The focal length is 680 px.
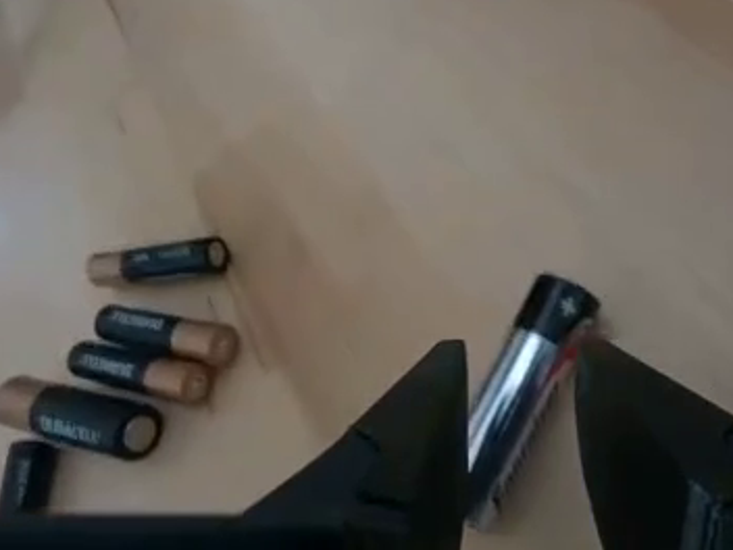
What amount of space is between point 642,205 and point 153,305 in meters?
0.133

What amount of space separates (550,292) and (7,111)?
0.245 meters

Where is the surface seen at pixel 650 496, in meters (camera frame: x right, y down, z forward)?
(0.031, 0.024, 0.070)

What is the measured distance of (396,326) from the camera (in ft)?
0.511

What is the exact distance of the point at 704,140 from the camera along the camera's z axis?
13.7 centimetres

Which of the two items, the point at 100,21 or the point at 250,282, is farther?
the point at 100,21

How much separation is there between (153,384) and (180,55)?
127 mm

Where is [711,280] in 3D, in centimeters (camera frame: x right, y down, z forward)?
(6.7, 0.1, 12.5)

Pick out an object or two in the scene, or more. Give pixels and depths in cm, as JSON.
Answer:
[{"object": "silvery battery", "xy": [519, 392], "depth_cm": 12.3}]

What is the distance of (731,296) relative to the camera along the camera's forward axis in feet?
0.400

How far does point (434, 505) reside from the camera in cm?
6.9

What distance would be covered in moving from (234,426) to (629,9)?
5.55 inches

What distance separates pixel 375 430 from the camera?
0.245ft

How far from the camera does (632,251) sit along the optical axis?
13.5 cm

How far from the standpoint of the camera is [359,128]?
0.187m

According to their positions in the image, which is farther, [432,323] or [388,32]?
[388,32]

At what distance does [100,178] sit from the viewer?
23.4 centimetres

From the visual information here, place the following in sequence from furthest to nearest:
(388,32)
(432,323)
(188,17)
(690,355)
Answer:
(188,17) > (388,32) > (432,323) > (690,355)
